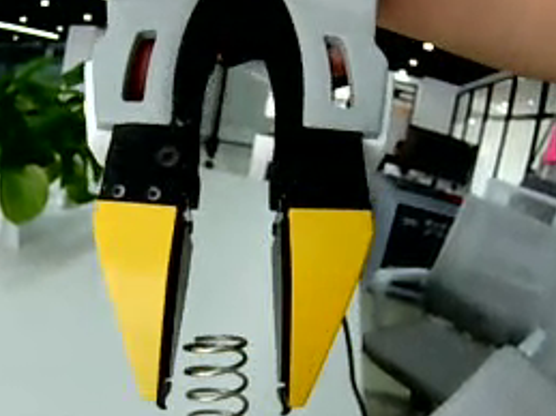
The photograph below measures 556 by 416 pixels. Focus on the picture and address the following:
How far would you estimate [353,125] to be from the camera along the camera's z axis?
11.7cm

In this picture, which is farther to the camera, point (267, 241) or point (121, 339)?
point (267, 241)

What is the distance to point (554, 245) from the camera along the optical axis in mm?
1590

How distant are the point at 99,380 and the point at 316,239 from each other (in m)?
0.348

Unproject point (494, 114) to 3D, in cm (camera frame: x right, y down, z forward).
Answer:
(272.7, -125.4, 521.7)

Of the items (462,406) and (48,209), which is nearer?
(462,406)

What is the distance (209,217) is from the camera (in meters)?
1.067

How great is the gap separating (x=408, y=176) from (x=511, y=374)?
3.310 meters

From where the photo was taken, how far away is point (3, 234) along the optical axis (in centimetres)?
59.3

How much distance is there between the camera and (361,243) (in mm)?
108

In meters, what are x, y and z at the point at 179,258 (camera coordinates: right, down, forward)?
(-0.023, 0.012, 0.106)

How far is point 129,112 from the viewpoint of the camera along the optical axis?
11.3 centimetres

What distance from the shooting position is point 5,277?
52.0cm

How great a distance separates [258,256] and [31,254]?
16.40 inches

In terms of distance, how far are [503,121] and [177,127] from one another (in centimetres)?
568.5

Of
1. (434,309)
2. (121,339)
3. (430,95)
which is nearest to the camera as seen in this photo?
(121,339)

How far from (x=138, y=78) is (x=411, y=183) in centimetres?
321.9

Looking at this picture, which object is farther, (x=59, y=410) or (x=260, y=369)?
(x=260, y=369)

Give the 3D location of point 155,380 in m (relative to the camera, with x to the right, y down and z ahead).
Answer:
(-0.028, 0.040, 0.098)

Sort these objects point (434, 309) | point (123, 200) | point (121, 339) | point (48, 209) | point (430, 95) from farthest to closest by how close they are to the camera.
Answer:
1. point (430, 95)
2. point (434, 309)
3. point (48, 209)
4. point (121, 339)
5. point (123, 200)

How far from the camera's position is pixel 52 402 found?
321 millimetres

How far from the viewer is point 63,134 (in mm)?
571
